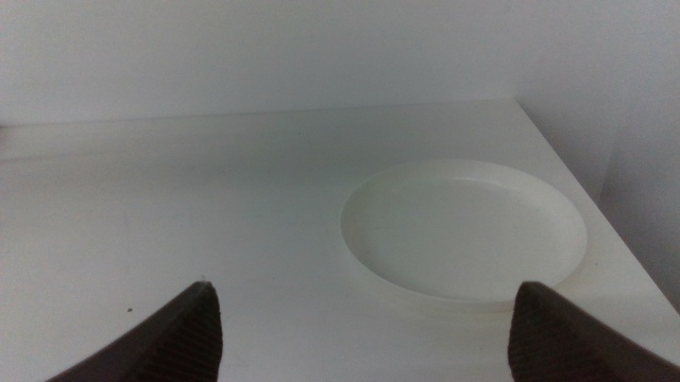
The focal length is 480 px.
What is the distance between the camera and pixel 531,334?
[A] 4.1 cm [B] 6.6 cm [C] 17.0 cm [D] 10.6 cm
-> D
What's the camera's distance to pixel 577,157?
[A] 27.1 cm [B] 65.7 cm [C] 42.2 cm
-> B
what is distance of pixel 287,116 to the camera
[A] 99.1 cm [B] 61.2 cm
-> B
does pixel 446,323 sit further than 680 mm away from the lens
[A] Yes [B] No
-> B
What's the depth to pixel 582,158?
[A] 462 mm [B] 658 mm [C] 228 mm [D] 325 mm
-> B
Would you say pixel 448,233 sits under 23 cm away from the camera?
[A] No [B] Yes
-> A
